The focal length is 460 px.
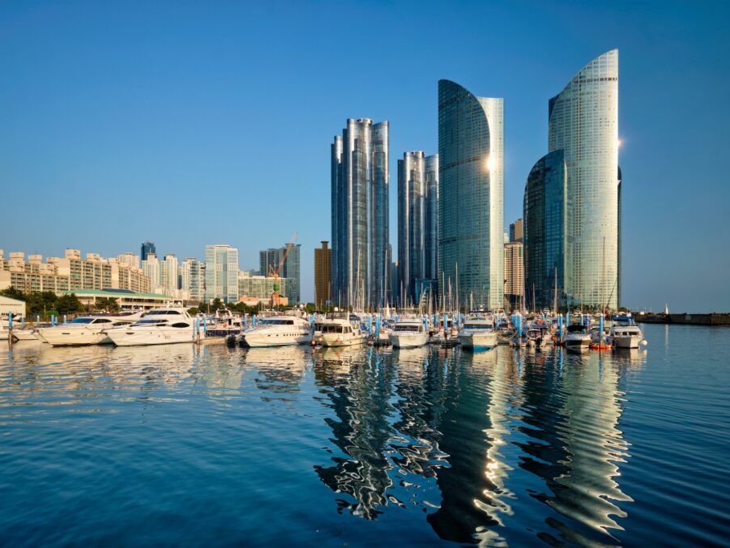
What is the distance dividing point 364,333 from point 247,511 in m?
54.2

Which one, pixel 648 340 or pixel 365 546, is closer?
pixel 365 546

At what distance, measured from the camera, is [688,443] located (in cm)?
1572

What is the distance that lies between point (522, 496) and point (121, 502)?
370 inches

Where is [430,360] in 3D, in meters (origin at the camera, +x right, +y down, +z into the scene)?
(5.73, 7.63, 40.65)

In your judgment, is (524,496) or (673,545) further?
(524,496)

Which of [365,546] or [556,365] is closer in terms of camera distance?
[365,546]

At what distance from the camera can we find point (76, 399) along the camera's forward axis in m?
21.2

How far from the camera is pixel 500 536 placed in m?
9.21

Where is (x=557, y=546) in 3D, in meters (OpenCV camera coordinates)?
(3.66, 5.21, 8.92)

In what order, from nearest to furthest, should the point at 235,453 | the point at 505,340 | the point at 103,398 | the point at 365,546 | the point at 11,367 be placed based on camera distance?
the point at 365,546 → the point at 235,453 → the point at 103,398 → the point at 11,367 → the point at 505,340

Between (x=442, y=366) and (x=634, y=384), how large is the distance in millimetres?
13206

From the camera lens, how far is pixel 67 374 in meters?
29.0

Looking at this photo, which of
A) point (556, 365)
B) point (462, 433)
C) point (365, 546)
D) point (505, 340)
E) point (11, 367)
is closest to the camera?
point (365, 546)

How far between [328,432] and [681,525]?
10.4m

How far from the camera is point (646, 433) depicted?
55.8 feet

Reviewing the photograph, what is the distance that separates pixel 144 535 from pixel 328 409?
11983 mm

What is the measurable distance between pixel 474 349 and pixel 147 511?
139 feet

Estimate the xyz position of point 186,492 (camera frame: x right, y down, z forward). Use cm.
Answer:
(-429, 528, 1094)

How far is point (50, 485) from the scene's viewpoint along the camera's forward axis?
36.7 ft

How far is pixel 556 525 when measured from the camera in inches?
386

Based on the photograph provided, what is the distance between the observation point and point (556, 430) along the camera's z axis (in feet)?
57.5

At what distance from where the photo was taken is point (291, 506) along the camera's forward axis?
10376 millimetres
